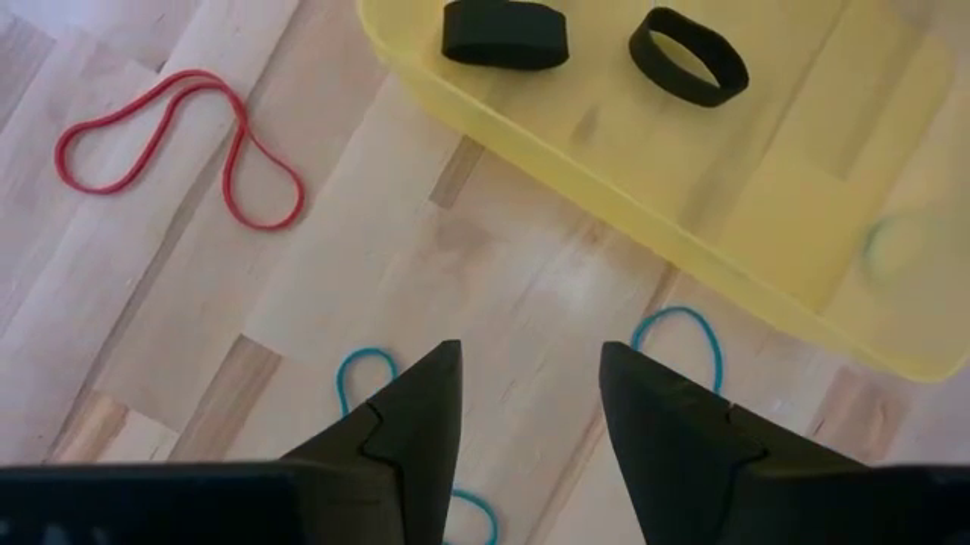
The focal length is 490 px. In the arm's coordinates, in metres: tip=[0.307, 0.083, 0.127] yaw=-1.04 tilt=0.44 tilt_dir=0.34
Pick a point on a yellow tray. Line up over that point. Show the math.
Yellow tray: at (760, 186)
Spot straight below the gripper: (489, 339)
Error right in the picture ≈ 0.132 m
Error up in the picture ≈ 0.073 m
Picture right, in the arm's axes = (cos(yaw), sin(yaw)) = (cos(-1.04), sin(-1.04)) = (0.506, -0.862)
Picture up, in the arm's axes = (-sin(yaw), cos(yaw)) = (0.862, 0.506)
Move = error right · picture right + error up · picture up = 0.132 · (0.506, -0.862) + 0.073 · (0.862, 0.506) = (0.130, -0.077) m
New position = tip + move = (0.307, 0.083) + (0.130, -0.077) = (0.437, 0.006) m
Length of the move = √(0.130² + (-0.077)²) = 0.151 m
Lined up before the move (within 0.02 m)? 0.151 ≥ 0.02, so no
